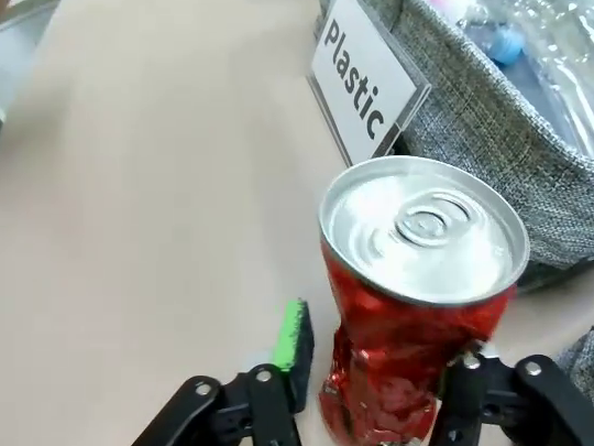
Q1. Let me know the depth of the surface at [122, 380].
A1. In camera coordinates, the surface at [122, 380] has a depth of 0.178 metres.

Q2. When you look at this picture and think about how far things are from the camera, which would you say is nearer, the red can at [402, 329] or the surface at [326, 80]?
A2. Of the red can at [402, 329] and the surface at [326, 80], the one in front from the camera's view is the red can at [402, 329].

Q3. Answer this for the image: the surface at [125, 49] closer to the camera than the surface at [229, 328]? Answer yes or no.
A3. no

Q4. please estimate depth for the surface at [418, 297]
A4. The estimated depth of the surface at [418, 297] from the camera is 0.087 metres.

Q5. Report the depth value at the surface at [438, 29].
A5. From the lens, the surface at [438, 29] is about 0.155 metres away.

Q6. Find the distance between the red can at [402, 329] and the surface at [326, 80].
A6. In the real scene, the red can at [402, 329] and the surface at [326, 80] are separated by 0.213 metres, point to point.

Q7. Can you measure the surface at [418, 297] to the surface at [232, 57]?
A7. The surface at [232, 57] lies at a distance from the surface at [418, 297] of about 0.279 metres.

